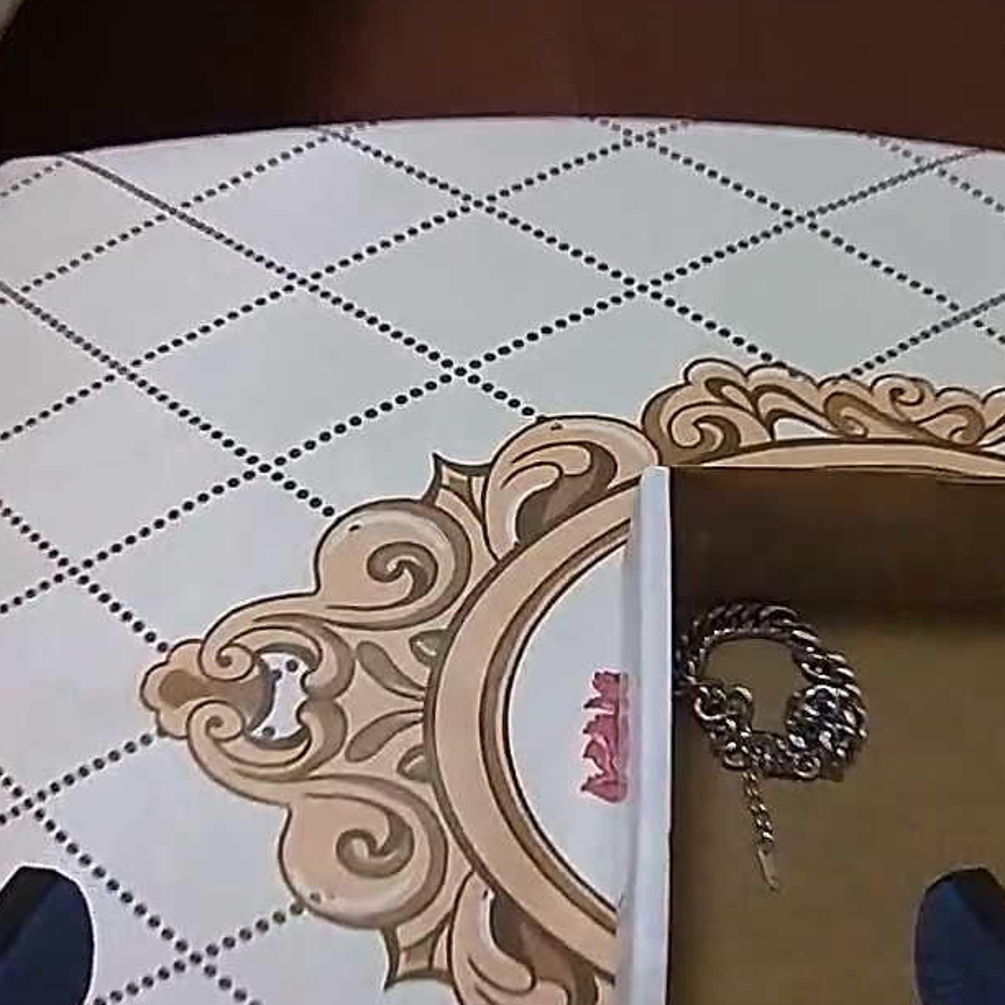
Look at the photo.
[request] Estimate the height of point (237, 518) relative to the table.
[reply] It's 0.000 m up.
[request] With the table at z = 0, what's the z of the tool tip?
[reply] The tips are 0.114 m up.
